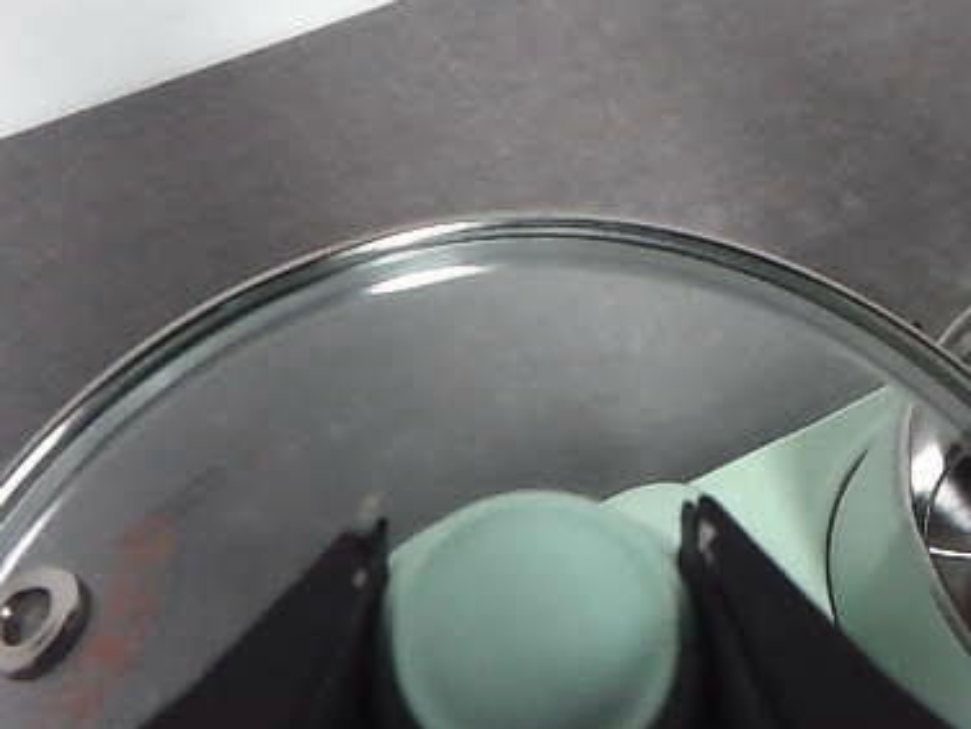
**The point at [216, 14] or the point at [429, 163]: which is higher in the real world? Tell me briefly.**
It's the point at [216, 14].

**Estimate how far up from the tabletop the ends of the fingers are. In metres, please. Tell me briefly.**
I'd estimate 0.325 metres.

